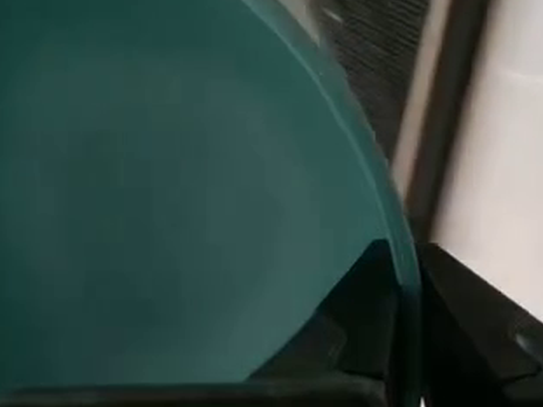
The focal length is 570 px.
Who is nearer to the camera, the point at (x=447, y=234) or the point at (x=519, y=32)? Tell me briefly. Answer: Looks like the point at (x=519, y=32).
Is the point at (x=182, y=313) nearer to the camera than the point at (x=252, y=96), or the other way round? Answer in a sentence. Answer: The point at (x=252, y=96) is closer to the camera.
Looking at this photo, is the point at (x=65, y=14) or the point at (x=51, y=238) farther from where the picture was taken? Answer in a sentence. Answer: I think the point at (x=51, y=238).
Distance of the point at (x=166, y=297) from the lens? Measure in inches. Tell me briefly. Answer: Roughly 5.9 inches from the viewpoint.
